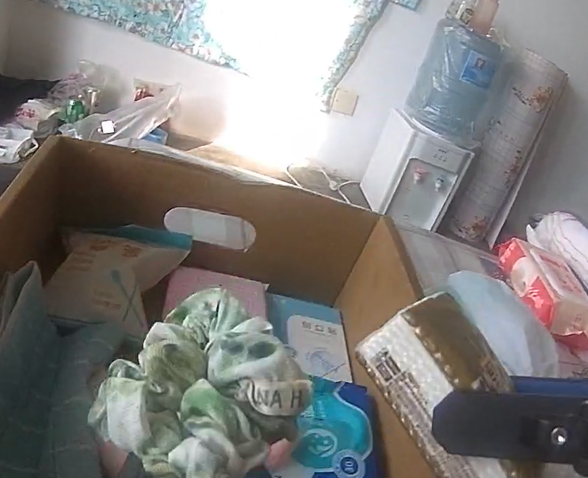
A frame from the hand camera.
Tell me whether the point at <483, 280> is closer to the camera than the cotton swab pouch. no
Tell me the distance from the viewpoint to the point at <427, 181>. Report lengths in cm. Tell me briefly. Roughly 193.0 cm from the viewpoint.
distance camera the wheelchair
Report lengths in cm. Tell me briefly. No wheelchair in view, so I can't say.
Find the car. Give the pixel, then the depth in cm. I don't see any car in this image.
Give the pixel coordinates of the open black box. I can't see the open black box here.
Point to the red-white wipe pack, then give the depth in cm. <549, 286>, 66.6 cm
